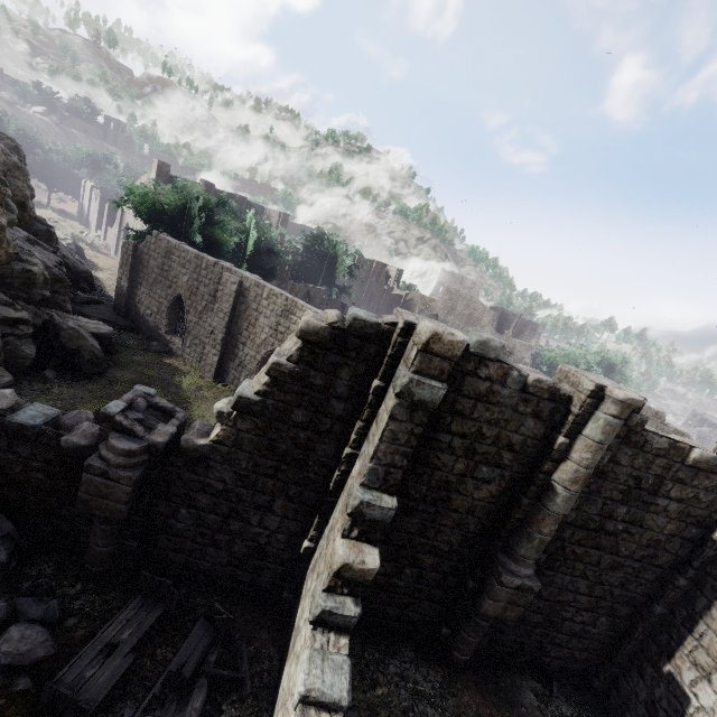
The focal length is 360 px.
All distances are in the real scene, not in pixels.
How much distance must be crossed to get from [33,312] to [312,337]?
53.8ft

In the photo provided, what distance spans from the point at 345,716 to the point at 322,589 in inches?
133

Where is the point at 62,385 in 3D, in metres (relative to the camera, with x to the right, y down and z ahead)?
(-12.65, 1.17, 15.30)

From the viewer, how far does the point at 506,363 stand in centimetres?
760

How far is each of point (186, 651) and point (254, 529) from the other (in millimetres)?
2521

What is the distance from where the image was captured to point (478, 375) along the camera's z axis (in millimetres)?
7664

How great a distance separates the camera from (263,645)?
327 inches

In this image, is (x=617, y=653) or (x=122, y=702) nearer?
(x=122, y=702)

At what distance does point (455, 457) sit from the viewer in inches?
324

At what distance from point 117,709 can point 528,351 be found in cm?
7277

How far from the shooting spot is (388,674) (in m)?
8.73

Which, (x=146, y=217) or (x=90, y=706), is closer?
(x=90, y=706)

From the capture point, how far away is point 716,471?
8438 millimetres

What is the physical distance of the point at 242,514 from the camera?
852 cm

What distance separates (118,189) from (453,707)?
80900 millimetres

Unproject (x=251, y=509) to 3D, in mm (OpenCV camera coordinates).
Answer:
(-2530, 3563, 8477)

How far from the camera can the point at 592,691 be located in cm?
1024

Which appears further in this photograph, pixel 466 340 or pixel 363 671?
pixel 363 671

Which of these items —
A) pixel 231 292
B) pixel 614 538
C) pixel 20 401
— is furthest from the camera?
pixel 231 292

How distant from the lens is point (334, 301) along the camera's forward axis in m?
47.6

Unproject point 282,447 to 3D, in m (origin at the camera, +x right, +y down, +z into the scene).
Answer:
(-1.69, 1.99, 8.02)

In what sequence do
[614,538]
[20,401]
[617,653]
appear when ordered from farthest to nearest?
[617,653] → [614,538] → [20,401]

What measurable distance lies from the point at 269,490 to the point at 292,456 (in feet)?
3.48
